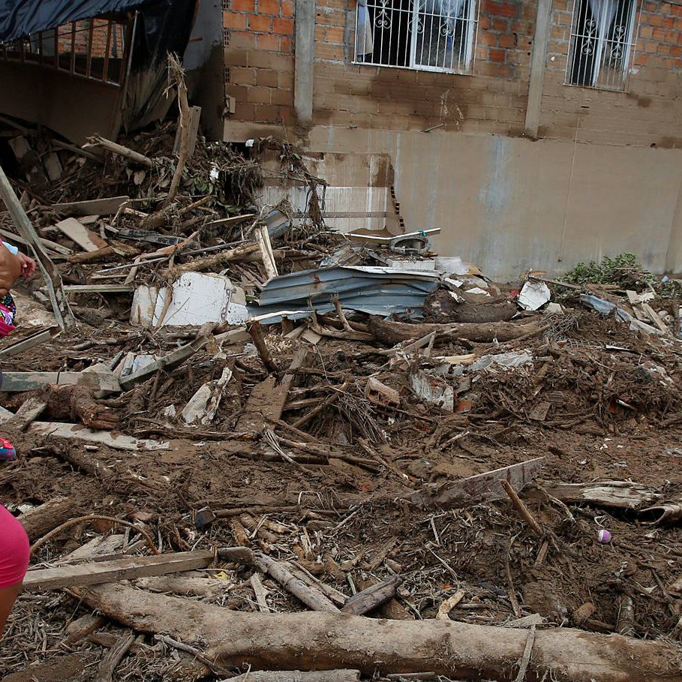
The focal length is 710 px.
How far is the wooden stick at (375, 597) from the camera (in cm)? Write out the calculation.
Edges: (341, 610), (402, 580)
Real span ≈ 33.2 cm
Span in the image = √((402 - 341)² + (610 - 580)²) = 68 px
Depth = focal length × real span / span in the image = 710 × 33.2 / 68 = 346.6 cm
